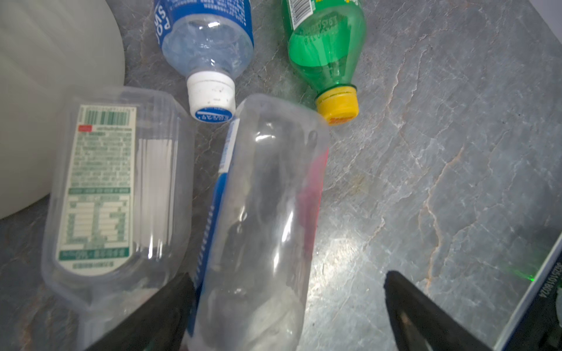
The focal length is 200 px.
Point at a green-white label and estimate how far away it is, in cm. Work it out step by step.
Location: (94, 244)
Endpoints: (93, 275), (98, 105)
Size in the image = √((98 − 93)² + (275 − 105)²) = 170 px
Physical size ≈ 7.7 cm
Distance from the camera = focal length × physical size / size in the image = 200 × 7.7 / 170 = 9.1 cm
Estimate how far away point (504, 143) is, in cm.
22.0
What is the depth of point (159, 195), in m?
0.10
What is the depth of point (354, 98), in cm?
14.3
